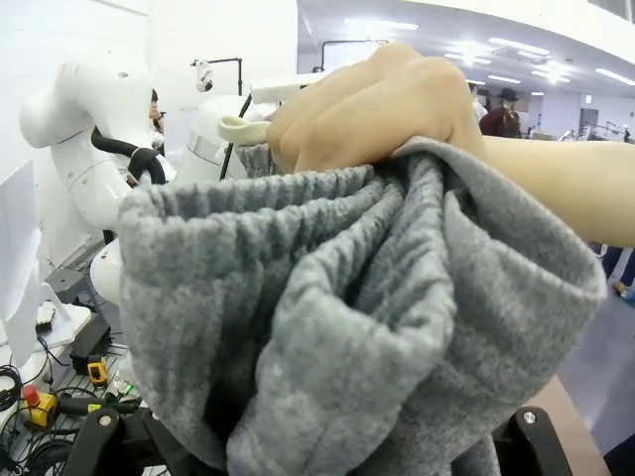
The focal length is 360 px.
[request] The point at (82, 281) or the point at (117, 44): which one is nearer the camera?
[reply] The point at (82, 281)
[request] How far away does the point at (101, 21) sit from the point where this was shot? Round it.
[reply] 2.6m
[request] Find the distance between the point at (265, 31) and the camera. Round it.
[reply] 3.4m
